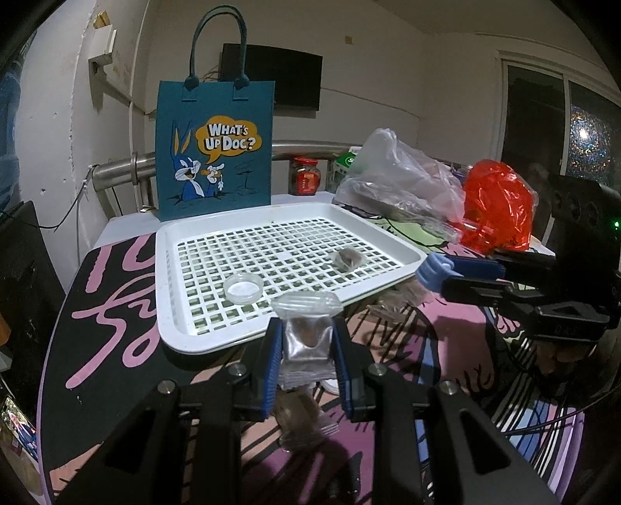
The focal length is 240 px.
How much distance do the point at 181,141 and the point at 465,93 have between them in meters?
2.69

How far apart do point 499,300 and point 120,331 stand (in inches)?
12.61

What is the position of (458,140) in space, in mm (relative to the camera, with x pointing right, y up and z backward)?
(1554, 1256, -1857)

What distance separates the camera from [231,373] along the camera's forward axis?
77mm

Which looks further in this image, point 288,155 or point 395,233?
point 288,155

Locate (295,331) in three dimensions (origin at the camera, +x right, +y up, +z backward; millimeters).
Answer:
(-6, -34, -113)

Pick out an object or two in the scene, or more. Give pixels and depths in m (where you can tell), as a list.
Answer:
- clear sachet (309, 346)
- red bag (497, 206): 0.367 m
- clear plastic bag (396, 175)
- small clear round dish (243, 288)
- white slotted tray (171, 272)
- wrapped brown packet (347, 259): 0.281 m

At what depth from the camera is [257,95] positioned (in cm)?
41.6

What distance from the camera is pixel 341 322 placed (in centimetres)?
11.5

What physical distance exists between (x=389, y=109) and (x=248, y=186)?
216.5 centimetres

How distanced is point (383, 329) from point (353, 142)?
2.07m

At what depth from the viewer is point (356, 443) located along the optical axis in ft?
0.41

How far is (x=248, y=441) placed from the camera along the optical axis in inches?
4.78

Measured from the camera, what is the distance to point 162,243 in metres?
0.27

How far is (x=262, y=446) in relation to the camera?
120mm

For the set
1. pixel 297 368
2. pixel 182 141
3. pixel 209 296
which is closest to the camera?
pixel 297 368

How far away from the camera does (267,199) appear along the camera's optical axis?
0.54m
